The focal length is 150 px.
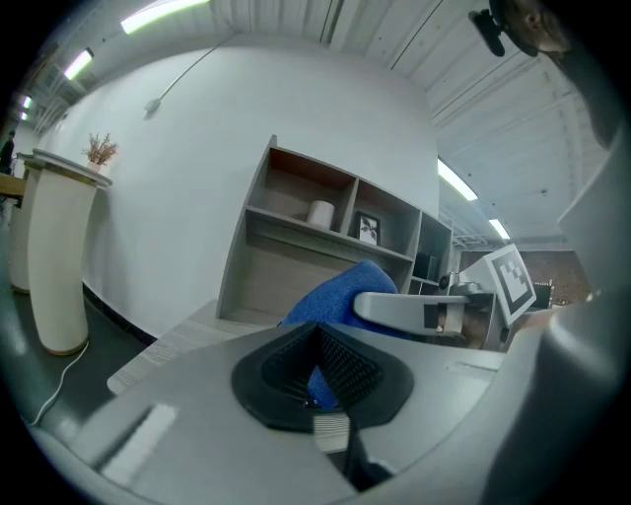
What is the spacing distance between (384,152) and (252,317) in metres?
1.009

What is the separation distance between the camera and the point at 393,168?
2.313 ft

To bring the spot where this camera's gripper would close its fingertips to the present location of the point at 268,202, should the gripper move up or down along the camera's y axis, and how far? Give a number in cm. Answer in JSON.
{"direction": "up", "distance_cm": 23.6}

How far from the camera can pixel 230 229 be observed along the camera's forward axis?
21.46 inches

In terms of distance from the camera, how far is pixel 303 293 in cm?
56.8

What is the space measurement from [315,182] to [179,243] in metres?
0.631

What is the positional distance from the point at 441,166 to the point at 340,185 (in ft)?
6.294

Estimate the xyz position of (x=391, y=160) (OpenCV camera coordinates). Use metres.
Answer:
(0.431, -0.509, 0.706)

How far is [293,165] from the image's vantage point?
48.9 centimetres

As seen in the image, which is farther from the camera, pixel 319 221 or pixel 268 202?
pixel 268 202

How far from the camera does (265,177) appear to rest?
49.6cm

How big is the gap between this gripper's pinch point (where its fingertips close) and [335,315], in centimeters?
2.6

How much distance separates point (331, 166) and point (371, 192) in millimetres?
191

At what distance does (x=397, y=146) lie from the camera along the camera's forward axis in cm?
72.5

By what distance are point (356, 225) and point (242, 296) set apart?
20.74 inches

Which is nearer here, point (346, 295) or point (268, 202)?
point (346, 295)

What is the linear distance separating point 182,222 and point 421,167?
133.6 centimetres

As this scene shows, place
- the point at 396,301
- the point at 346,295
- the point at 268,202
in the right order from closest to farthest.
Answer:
the point at 396,301 → the point at 346,295 → the point at 268,202

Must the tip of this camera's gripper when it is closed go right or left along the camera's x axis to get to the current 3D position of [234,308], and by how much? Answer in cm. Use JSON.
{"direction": "left", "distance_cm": 30.0}

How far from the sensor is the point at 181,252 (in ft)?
1.652

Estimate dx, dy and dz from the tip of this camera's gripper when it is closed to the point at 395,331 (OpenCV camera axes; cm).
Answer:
(6.6, 2.1, 0.6)

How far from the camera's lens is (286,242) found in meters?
0.540

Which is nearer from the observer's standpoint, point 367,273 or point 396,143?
point 367,273

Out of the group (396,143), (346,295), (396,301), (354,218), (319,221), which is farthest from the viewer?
(396,143)

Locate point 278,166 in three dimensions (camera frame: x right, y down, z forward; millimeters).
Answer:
(-139, -321, 511)

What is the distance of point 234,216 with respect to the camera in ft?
1.802

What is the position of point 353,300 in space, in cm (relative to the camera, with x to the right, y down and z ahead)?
(3.8, 4.9, 14.0)
